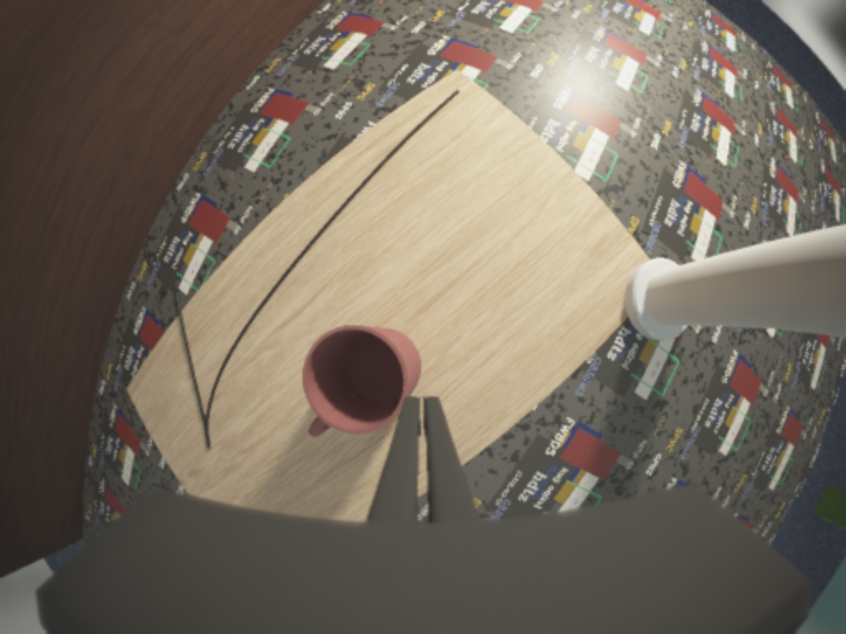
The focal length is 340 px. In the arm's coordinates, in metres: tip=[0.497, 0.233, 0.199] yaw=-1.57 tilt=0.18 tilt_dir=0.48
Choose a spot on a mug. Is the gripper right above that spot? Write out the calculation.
Mug: pixel (359, 378)
Spot straight below the gripper: (437, 364)
Gap right in the image ≈ -0.080 m
Gap up in the image ≈ -0.015 m
Image right, in the arm's axes = (cos(yaw), sin(yaw)) = (cos(-1.57), sin(-1.57)) = (0.001, -1.000)
Image up, in the arm's axes = (-sin(yaw), cos(yaw)) = (1.000, 0.001)
Move = gap right × image right + gap up × image up = -0.080 × (0.001, -1.000) + (-0.015) × (1.000, 0.001) = (-0.015, 0.080) m
Target = tip + move = (0.497, 0.233) + (-0.015, 0.080) = (0.482, 0.313) m
Distance to move = √((-0.015)² + 0.080²) = 0.081 m
Lined up (within 0.02 m)? 0.081 ≥ 0.02, so no
